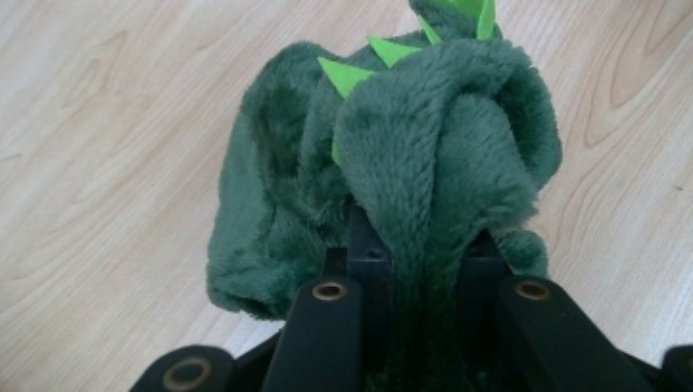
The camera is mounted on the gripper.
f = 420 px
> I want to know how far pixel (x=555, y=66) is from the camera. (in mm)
233 millimetres
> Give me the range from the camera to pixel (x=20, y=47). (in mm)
275 millimetres
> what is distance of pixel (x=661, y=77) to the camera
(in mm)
225 millimetres
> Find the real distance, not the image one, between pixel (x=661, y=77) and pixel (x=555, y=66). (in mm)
58 millimetres
